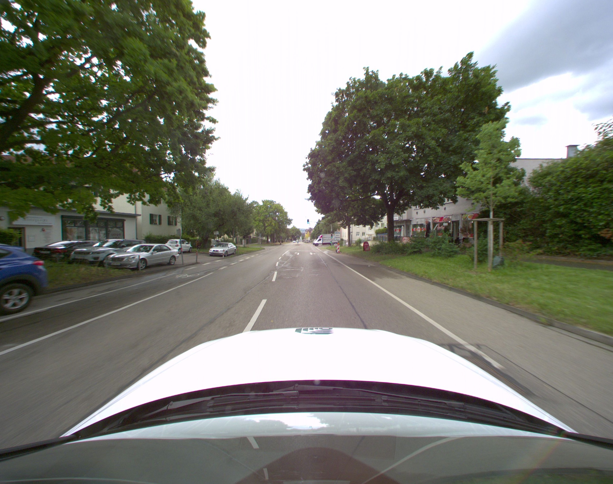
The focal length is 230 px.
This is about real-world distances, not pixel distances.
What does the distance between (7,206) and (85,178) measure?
2677mm

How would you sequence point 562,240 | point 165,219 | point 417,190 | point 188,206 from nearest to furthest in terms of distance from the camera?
1. point 562,240
2. point 417,190
3. point 188,206
4. point 165,219

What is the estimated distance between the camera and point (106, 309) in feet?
17.5

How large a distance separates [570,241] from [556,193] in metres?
2.51

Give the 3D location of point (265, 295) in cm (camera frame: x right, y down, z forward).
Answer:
(-132, 159, 676)

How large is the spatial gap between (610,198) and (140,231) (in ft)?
121

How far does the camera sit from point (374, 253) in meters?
19.5

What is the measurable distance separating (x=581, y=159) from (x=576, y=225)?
8.77 ft

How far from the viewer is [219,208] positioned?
28102 millimetres

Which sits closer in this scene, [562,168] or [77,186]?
[562,168]

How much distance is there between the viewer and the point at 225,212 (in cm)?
2848

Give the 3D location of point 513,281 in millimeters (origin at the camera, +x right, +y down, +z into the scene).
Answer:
(5532, 1110, 6262)

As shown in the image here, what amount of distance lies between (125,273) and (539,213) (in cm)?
2038

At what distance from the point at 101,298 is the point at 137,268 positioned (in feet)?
21.6

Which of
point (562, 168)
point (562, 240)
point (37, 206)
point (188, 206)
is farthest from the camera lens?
point (188, 206)

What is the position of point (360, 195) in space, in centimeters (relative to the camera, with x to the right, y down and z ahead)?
(506, -453, 2325)

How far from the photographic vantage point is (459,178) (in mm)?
8119

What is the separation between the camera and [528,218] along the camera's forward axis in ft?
39.5

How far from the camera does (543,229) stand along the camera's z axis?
1174 cm

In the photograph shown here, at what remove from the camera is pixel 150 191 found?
42.5ft

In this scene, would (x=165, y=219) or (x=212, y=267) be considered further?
(x=165, y=219)

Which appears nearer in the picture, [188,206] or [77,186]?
[77,186]

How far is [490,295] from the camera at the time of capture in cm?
562
